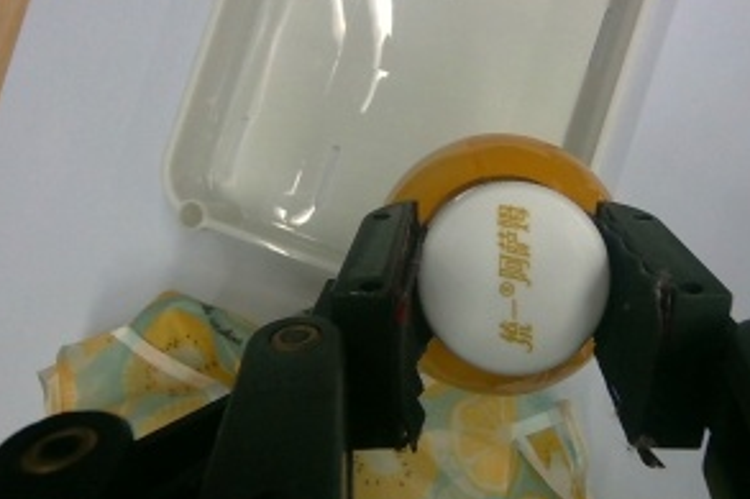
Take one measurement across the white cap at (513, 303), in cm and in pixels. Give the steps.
Physical size: about 3.2 cm
Endpoints: (513, 182), (513, 374)
Apparent size = 374 - 182 = 192 px
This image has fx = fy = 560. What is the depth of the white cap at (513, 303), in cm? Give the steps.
Distance from the camera = focal length * physical size / apparent size = 560 * 3.2 / 192 = 9.3 cm
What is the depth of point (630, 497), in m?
0.301
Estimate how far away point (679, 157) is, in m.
0.297
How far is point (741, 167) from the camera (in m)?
0.295
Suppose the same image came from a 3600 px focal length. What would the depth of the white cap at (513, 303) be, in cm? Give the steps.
Distance from the camera = focal length * physical size / apparent size = 3600 * 3.2 / 192 = 60.0 cm
